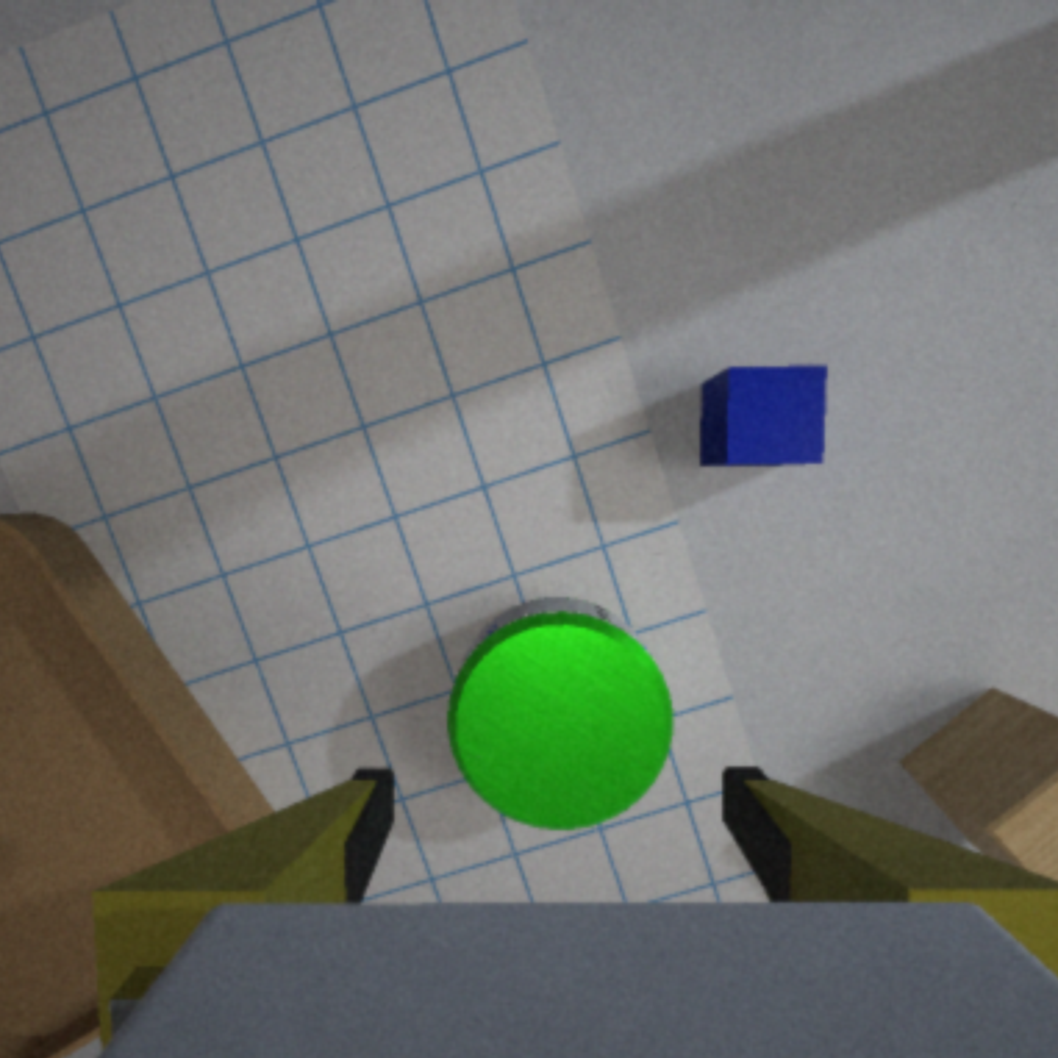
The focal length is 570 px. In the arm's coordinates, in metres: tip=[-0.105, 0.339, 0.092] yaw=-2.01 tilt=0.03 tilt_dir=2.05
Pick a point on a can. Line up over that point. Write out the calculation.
Can: at (559, 715)
Where the gripper would land: (550, 689)
Gap right in the image ≈ 0.003 m
Gap up in the image ≈ -0.009 m
Image right, in the arm's axes = (cos(yaw), sin(yaw)) = (cos(-2.01), sin(-2.01)) = (-0.425, -0.905)
Image up, in the arm's axes = (-sin(yaw), cos(yaw)) = (0.905, -0.425)
Move = gap right * image right + gap up * image up = 0.003 * (-0.425, -0.905) + (-0.009) * (0.905, -0.425) = (-0.009, 0.001) m
New position = tip + move = (-0.105, 0.339) + (-0.009, 0.001) = (-0.114, 0.340) m
Length of the move = sqrt((-0.009)^2 + 0.001^2) = 0.009 m
Lined up to begin with (within 0.02 m)? 0.009 < 0.02, so yes
